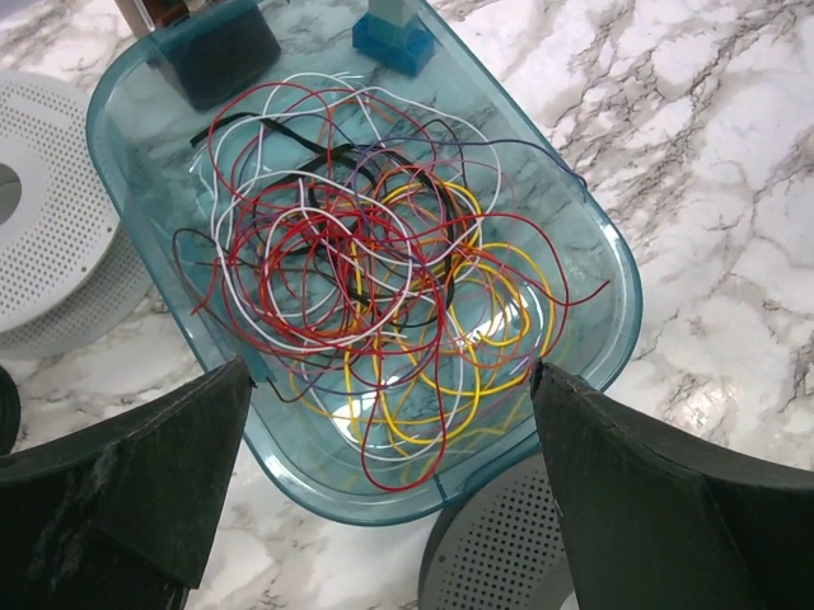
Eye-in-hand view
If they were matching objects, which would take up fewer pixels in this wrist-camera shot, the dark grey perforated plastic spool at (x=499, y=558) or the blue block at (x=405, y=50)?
the blue block
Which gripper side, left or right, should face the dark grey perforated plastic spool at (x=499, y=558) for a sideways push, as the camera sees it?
right
